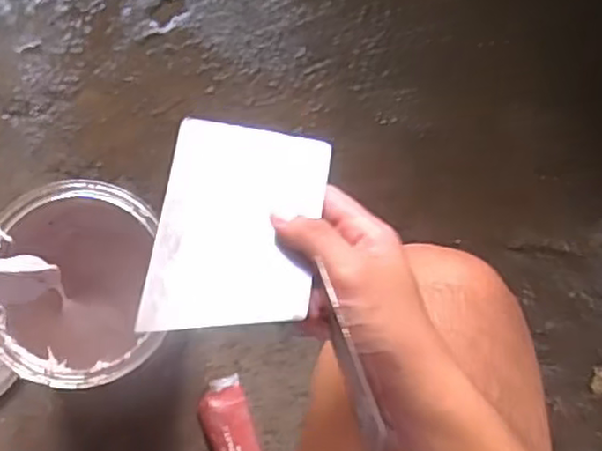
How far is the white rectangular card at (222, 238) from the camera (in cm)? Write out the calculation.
Endpoints: (253, 127), (220, 327)
True span ≈ 12.1 cm
Span in the image = √((253 − 220)² + (327 − 127)²) = 203 px
Focal length ≈ 670 px
Depth = focal length × true span / span in the image = 670 × 12.1 / 203 = 39.9 cm
